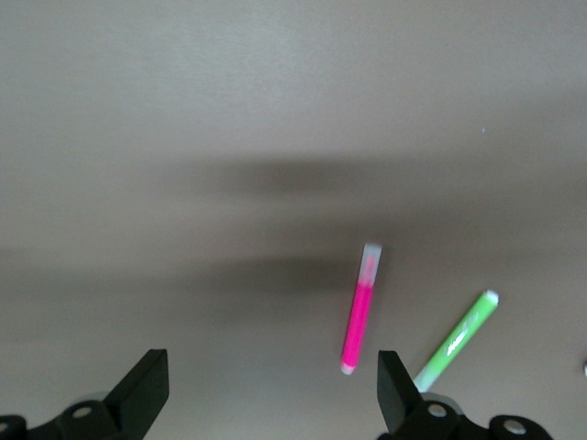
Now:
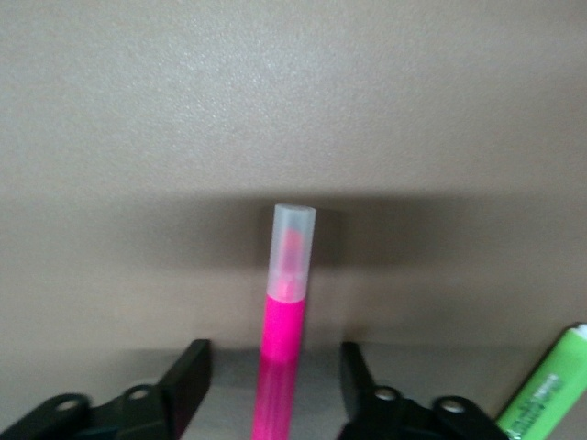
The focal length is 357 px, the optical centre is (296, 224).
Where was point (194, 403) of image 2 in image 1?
on the gripper
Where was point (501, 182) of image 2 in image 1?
[456, 233]
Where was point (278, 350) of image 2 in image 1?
[362, 303]
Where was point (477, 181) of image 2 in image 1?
[446, 232]
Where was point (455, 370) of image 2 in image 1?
[433, 310]
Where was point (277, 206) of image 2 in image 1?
[364, 244]
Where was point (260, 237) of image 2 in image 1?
[355, 256]
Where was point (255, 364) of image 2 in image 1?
[347, 309]
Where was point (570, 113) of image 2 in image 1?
[485, 205]
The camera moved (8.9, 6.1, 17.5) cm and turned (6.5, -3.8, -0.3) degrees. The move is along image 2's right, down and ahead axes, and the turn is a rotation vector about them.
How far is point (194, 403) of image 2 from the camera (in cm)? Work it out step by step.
In image 1: it moves with the camera, so can't triangulate
Depth by eye ≈ 14.3 cm
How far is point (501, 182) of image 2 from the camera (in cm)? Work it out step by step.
In image 1: (456, 233)
Lens distortion: small
Corrected for the turn = (456, 233) rotated by (-6.5, 3.8, 0.3) degrees = (487, 276)
Shift in y = 276 − 182 = 94 px
Pixels from centre = 276 − 224 = 52 px
Depth = (focal length × move down − pixels from centre × move ahead) / shift = (357 × 6.1 − 52 × 17.5) / 94 = (2177.7 − 910) / 94 = 1267.7 / 94 = 13.5 cm
